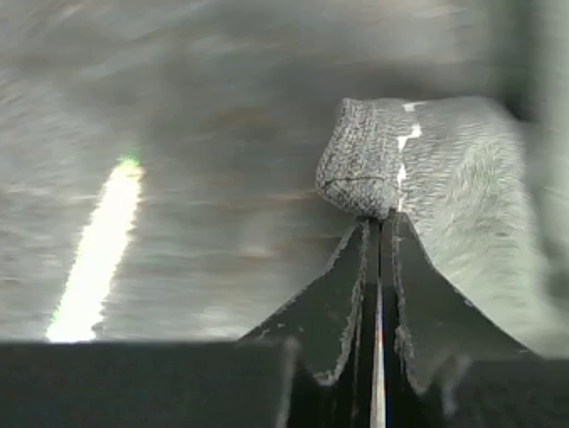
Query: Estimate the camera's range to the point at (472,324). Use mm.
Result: ~85 mm.
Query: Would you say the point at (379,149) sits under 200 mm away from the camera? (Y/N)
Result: N.
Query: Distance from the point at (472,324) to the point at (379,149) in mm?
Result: ~179 mm.
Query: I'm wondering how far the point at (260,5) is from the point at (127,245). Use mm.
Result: ~101 mm.
